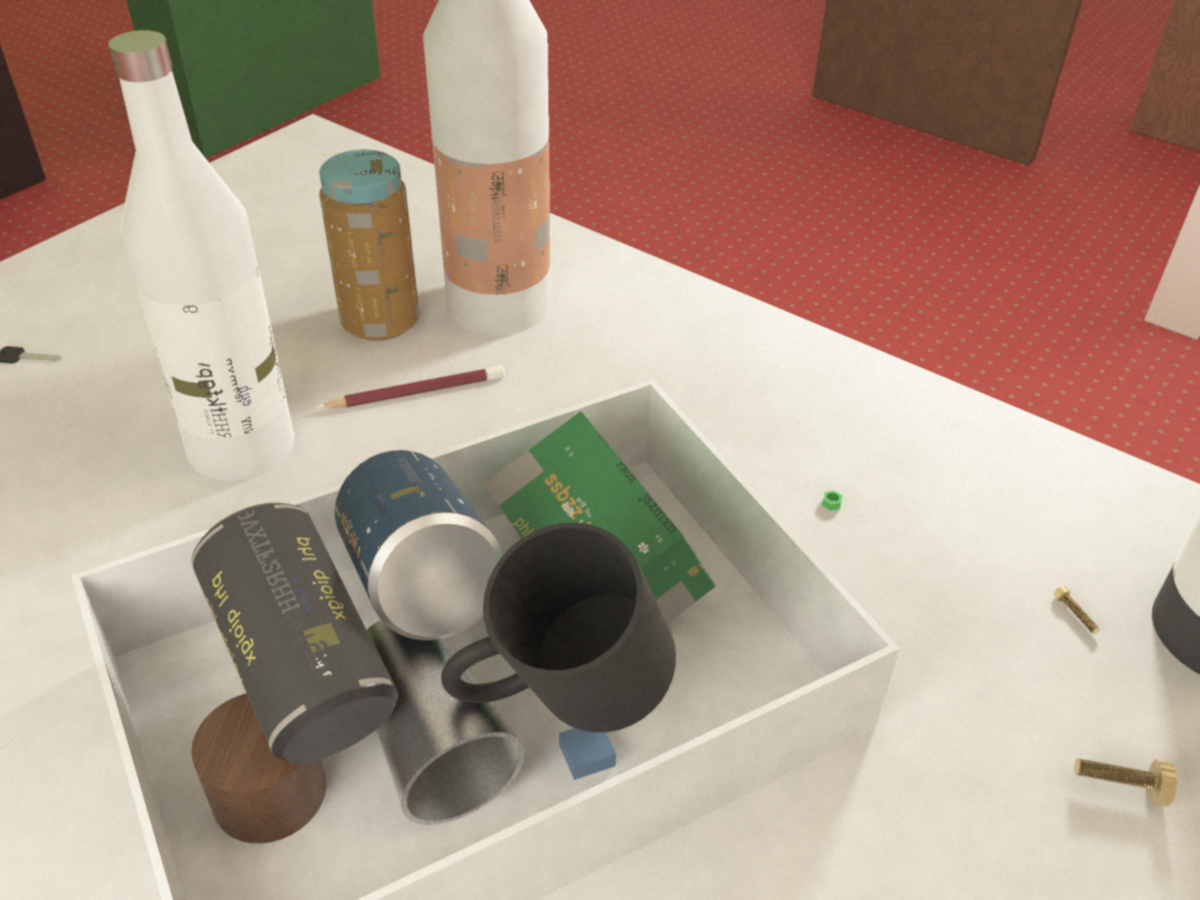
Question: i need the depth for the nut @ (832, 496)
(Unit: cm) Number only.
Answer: 80.9

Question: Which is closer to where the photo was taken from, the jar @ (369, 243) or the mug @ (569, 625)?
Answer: mug

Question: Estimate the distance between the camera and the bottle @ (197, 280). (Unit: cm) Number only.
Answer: 70.4

